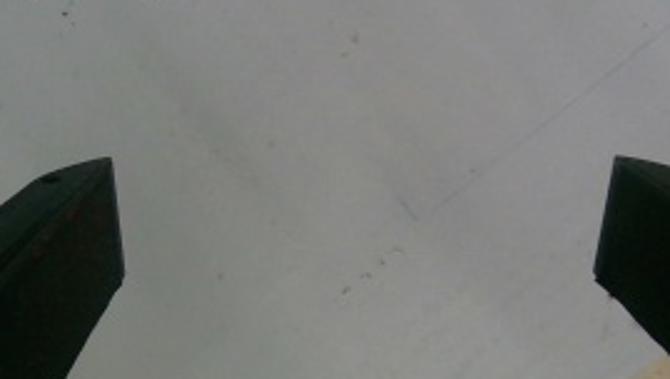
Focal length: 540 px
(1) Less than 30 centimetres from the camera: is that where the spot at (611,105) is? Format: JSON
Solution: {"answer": true}
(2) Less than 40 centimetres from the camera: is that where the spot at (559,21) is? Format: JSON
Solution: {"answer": true}
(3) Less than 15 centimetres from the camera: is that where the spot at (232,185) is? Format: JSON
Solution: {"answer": false}
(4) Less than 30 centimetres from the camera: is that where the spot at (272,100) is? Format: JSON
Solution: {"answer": true}
